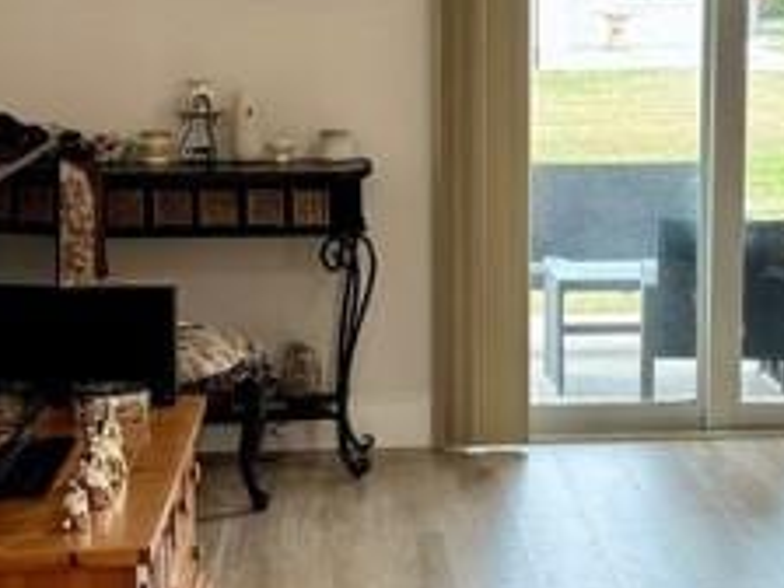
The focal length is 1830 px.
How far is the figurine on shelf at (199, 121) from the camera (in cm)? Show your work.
Edge pixels: (199, 80), (199, 161)
Physical span ≈ 24.3 cm
Span in pixels = 161 - 80 = 81 px
Distance = focal length * physical span / span in pixels = 1830 * 24.3 / 81 = 549.0 cm
